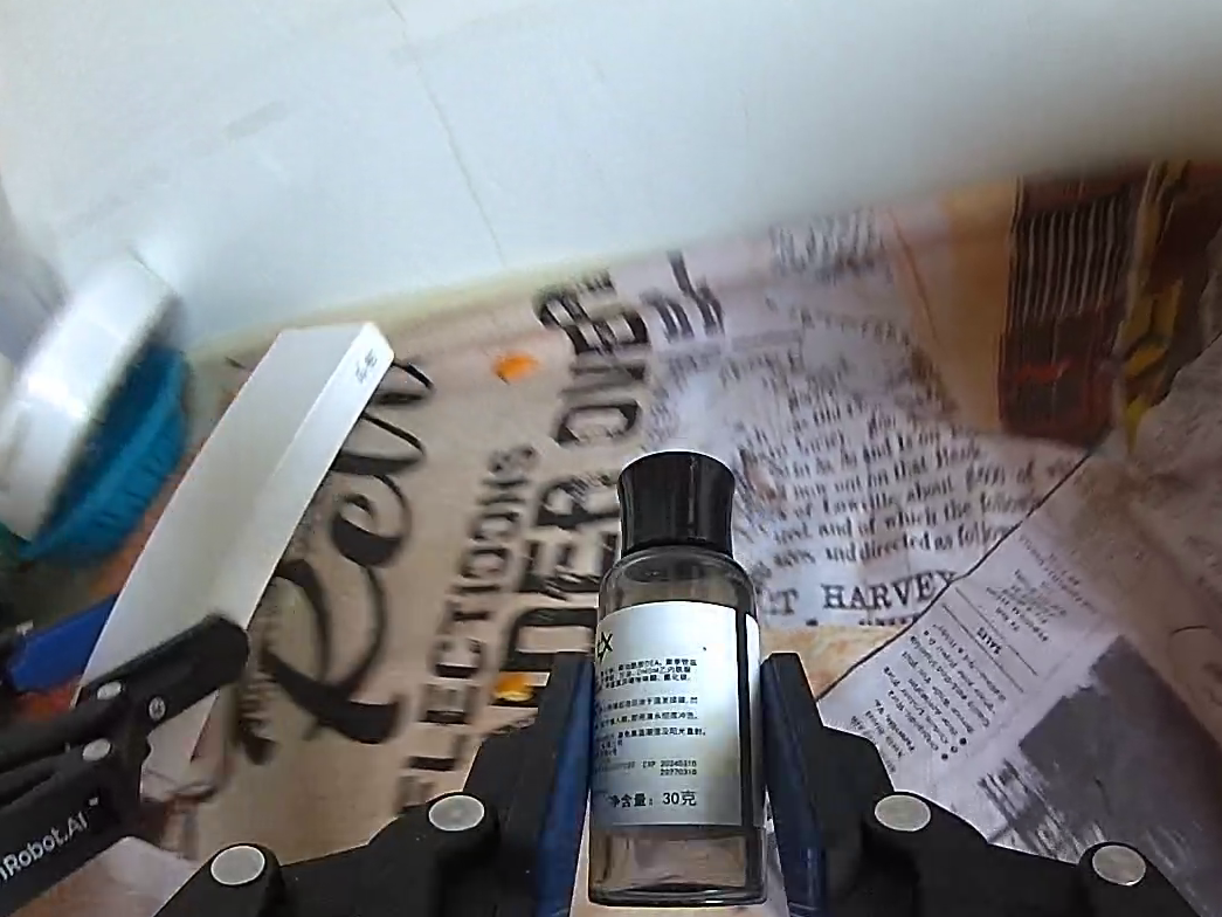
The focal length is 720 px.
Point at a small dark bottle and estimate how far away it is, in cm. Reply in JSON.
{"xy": [677, 790], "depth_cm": 9.6}
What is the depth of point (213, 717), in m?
0.259
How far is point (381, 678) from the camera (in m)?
0.256
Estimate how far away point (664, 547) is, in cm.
12.4
